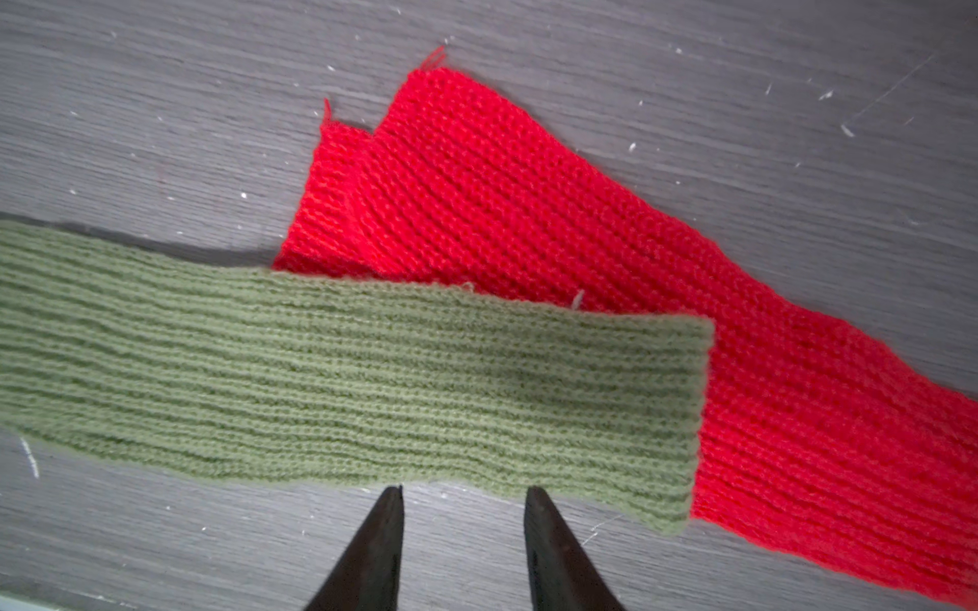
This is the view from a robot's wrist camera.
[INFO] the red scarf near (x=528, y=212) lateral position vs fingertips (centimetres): right: 2.1
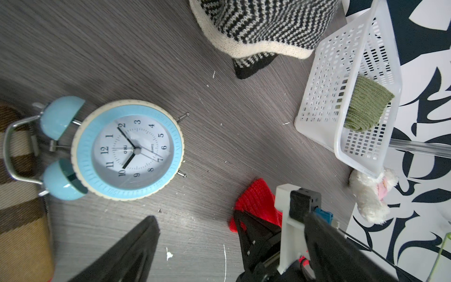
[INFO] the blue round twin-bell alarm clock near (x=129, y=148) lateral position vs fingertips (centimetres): left: 8.6
